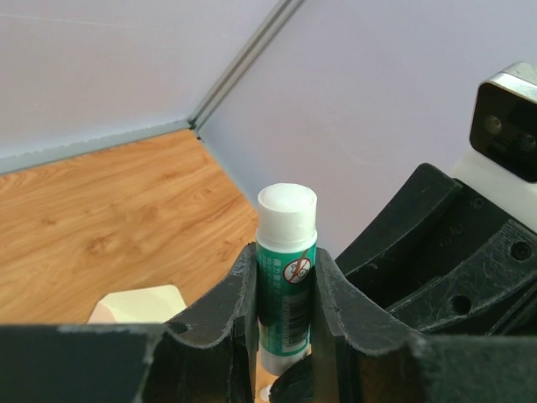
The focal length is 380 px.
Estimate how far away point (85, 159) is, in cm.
63.1
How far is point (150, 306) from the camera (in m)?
0.550
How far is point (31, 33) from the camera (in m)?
0.413
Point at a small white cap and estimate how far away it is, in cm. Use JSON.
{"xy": [286, 232], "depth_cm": 11.0}
